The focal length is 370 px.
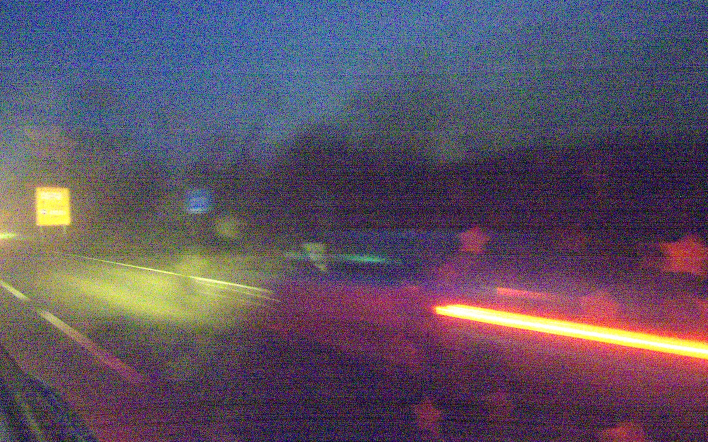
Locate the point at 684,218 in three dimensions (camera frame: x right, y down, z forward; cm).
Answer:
(724, -3, 792)

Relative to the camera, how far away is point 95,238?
31747mm

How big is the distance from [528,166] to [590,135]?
8.60 feet

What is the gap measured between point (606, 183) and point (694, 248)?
2721mm

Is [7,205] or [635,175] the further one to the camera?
[7,205]

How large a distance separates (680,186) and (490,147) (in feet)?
17.5

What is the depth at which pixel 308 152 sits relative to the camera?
17230 mm

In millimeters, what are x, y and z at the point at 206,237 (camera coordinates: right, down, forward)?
(-7881, 927, 20393)

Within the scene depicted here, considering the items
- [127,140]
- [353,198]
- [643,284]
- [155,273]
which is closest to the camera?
[643,284]

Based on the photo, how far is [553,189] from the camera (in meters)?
10.3

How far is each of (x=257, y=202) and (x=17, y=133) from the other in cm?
2957

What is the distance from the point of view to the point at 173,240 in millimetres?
22000

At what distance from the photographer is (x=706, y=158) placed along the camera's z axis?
26.5ft

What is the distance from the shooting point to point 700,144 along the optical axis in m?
8.07

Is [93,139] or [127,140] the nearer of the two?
[93,139]

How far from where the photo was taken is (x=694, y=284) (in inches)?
85.0

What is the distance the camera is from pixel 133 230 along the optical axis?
2855 cm

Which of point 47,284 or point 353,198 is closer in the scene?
point 47,284

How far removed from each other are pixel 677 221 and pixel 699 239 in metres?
0.63

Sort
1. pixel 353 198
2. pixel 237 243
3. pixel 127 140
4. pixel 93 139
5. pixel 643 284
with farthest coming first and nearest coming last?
pixel 127 140 > pixel 93 139 > pixel 237 243 > pixel 353 198 > pixel 643 284

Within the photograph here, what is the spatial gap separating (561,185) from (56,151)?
55.4 meters

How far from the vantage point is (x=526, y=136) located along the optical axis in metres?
10.4

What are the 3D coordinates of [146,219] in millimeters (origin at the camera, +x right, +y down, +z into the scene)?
(-15248, -41, 27771)
